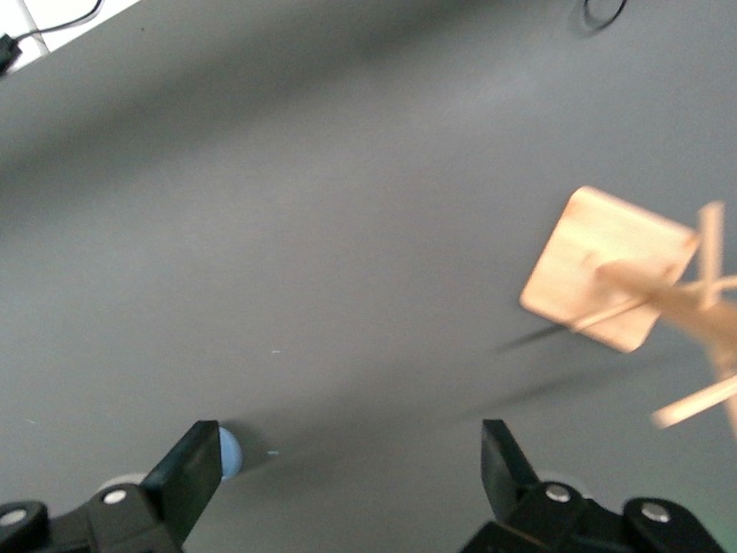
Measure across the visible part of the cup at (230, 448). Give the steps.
True size ≈ 6.9 cm
Edges: (230, 430), (232, 476)
Size in the image = sqrt((232 - 230)^2 + (476 - 430)^2) = 46 px
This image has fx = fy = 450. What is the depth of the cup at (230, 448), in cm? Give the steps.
Distance from the camera = focal length * true size / size in the image = 450 * 6.9 / 46 = 67.5 cm
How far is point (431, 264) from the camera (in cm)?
58.7
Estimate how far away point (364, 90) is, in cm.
55.9
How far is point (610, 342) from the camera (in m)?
0.57
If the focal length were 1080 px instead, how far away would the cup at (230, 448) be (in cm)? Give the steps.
Distance from the camera = focal length * true size / size in the image = 1080 * 6.9 / 46 = 162.0 cm
